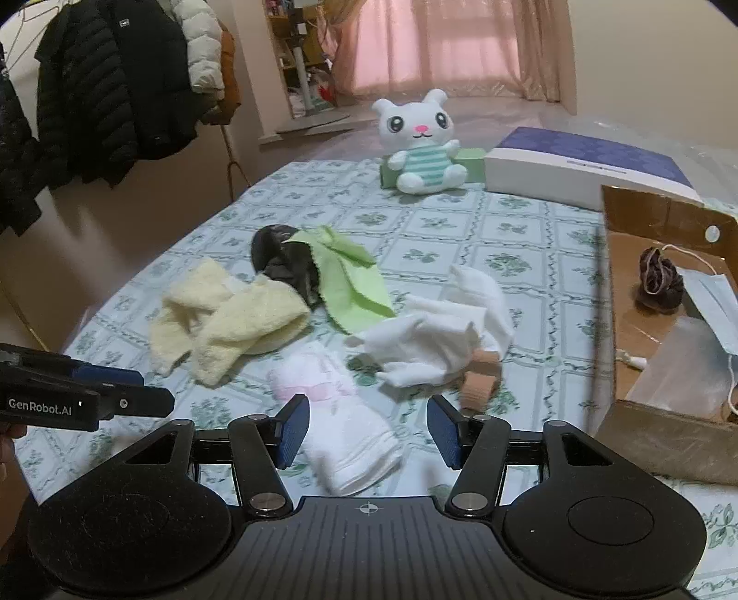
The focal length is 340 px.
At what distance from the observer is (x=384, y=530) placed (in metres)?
0.051

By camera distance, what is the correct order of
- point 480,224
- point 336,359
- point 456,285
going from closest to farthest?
point 336,359 < point 456,285 < point 480,224

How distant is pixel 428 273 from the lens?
1.177 ft

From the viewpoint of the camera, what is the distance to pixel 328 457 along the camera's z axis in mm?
198

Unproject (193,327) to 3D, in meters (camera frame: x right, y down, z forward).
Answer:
(-0.171, 0.007, 0.313)

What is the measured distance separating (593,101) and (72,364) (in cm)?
148.7

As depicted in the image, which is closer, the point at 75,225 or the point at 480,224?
the point at 480,224

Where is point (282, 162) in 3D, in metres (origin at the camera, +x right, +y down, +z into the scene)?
(-0.426, -0.798, 1.592)

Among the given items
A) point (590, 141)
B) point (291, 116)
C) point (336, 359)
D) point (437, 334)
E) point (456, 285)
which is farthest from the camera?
point (291, 116)

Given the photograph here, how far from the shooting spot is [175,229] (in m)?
1.331

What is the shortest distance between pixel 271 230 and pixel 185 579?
0.350 metres

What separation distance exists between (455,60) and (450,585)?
2.179 meters

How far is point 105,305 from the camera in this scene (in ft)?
1.429

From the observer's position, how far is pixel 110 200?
3.318 feet

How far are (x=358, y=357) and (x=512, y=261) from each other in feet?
0.658

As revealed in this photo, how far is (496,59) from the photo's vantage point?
4.706 ft

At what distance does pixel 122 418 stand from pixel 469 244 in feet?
1.397

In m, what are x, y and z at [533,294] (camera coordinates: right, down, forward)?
(0.160, -0.025, 0.305)

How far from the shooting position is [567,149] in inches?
18.18

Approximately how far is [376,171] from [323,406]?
1.795ft

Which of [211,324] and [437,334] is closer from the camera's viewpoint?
[437,334]

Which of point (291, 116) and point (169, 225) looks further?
point (291, 116)

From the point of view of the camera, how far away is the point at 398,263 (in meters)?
0.383
